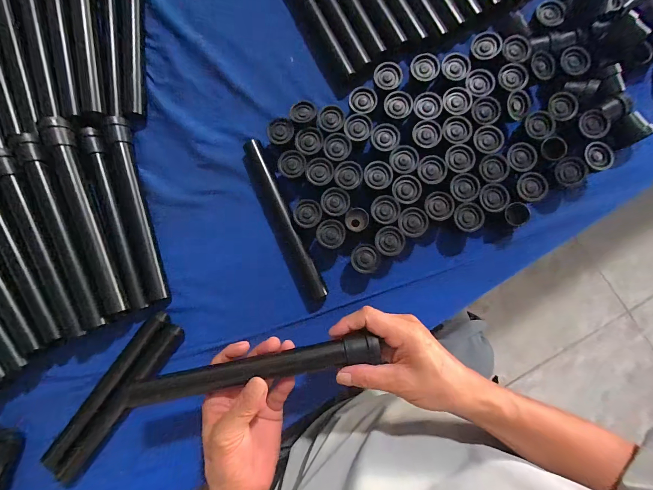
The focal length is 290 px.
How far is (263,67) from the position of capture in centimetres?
40.1

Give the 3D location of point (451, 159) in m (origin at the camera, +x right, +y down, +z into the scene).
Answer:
(0.152, -0.104, 0.350)

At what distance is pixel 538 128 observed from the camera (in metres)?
0.342

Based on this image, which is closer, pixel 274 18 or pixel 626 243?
pixel 274 18

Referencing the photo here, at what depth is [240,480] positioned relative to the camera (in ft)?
0.863

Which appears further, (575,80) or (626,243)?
(626,243)

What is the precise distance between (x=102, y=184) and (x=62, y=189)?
0.134 feet

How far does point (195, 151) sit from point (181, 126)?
40 millimetres

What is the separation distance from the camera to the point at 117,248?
1.198 feet

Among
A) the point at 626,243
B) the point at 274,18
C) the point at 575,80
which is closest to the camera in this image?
the point at 575,80

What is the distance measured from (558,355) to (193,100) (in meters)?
1.302

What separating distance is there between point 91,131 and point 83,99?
1.56 inches

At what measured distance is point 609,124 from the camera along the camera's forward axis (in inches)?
13.23

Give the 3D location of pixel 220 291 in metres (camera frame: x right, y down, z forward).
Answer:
(-0.143, 0.063, 0.389)

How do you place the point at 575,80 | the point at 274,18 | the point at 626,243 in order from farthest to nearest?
1. the point at 626,243
2. the point at 274,18
3. the point at 575,80

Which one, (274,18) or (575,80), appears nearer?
(575,80)

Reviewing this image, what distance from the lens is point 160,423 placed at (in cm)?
36.6

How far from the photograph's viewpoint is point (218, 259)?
391 millimetres

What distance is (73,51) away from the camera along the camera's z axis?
36.6 cm

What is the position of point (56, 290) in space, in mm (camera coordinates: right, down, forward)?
(-325, 55, 346)

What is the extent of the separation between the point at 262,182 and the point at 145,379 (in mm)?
291

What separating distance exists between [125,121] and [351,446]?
495 mm

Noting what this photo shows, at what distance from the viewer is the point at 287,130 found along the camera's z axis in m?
0.365
